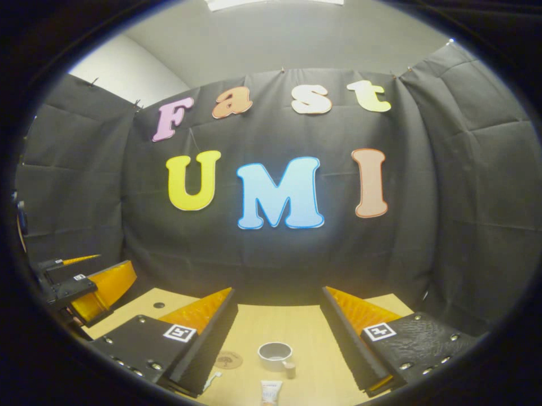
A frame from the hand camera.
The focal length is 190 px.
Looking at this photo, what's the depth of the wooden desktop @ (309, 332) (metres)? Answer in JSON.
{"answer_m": 0.442}
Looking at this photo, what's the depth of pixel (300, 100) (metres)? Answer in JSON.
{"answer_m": 0.790}
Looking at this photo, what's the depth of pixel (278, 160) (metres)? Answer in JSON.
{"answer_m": 0.754}
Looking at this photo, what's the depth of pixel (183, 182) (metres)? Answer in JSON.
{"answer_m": 0.806}
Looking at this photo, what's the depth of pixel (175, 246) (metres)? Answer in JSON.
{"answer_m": 0.775}
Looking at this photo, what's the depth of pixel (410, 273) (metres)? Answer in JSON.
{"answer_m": 0.587}
